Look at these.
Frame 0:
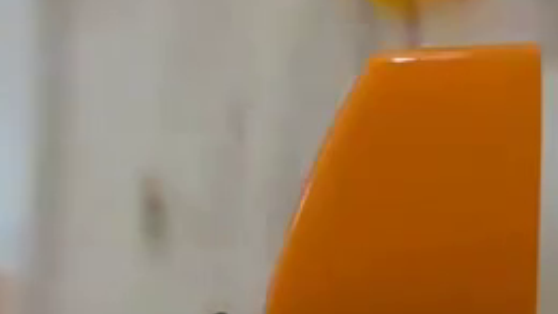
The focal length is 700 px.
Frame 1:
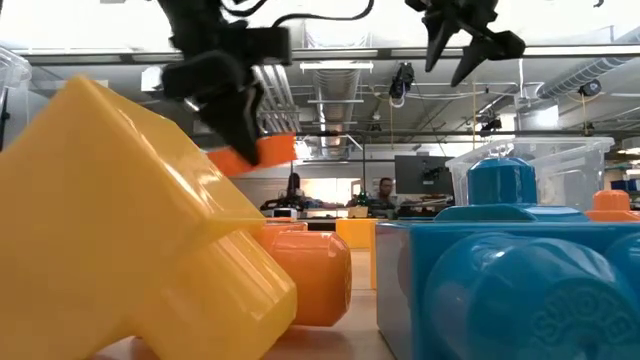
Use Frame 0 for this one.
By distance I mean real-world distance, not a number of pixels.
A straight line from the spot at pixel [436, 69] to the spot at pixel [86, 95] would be 16.6 centimetres long.
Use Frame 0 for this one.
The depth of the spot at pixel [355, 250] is 8.5 centimetres.
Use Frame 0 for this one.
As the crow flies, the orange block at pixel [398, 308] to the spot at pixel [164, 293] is 14.8 centimetres.
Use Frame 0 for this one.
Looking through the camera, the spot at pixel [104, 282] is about 22.7 centimetres away.
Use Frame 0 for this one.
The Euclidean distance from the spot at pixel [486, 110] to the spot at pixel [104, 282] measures 16.6 centimetres.
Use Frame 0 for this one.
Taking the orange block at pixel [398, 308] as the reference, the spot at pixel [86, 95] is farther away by 15.6 centimetres.
